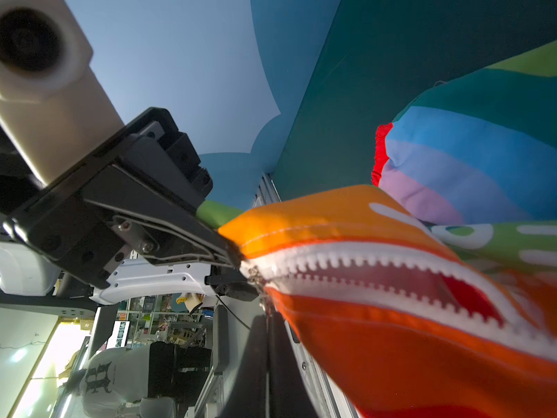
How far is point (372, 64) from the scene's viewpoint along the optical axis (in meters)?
0.35

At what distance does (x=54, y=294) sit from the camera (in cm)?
33.0

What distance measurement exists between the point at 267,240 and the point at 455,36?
29.8cm

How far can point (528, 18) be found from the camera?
19.1 cm

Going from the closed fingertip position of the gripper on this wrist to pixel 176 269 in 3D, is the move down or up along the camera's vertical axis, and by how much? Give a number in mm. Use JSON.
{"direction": "down", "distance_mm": 48}

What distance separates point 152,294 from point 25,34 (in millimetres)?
389

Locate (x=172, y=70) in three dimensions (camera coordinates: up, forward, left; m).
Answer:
(0.292, 0.492, 0.239)

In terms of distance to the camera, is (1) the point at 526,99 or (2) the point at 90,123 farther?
(1) the point at 526,99

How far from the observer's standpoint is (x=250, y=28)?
48.9 cm

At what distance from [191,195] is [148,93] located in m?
0.53

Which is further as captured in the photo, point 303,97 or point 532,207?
point 303,97

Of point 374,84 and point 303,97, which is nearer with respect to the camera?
point 374,84

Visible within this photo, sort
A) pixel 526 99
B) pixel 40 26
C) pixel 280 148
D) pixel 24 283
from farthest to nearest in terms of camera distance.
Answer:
pixel 280 148 → pixel 24 283 → pixel 526 99 → pixel 40 26

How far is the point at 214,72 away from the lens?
51.7 cm

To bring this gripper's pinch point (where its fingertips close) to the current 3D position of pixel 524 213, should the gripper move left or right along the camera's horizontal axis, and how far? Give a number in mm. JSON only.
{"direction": "right", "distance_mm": 175}

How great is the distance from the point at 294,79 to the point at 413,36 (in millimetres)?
327

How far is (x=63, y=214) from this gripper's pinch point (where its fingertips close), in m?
0.10

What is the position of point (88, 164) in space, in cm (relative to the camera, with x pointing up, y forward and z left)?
(2.2, 11.3, 9.8)

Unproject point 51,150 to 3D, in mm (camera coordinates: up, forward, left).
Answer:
(26, 105, 111)

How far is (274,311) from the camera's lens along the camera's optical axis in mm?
91

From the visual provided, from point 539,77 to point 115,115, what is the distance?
28.9 centimetres

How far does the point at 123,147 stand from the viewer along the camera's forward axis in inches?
4.60

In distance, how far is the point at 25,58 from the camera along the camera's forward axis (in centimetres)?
7.3

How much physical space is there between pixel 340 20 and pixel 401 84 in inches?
9.95

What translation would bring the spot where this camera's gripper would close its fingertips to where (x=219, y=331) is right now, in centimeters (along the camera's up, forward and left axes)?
(-31.9, 66.4, 18.2)

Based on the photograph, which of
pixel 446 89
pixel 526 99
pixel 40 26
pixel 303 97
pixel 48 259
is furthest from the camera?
pixel 303 97

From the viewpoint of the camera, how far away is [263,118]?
608 mm
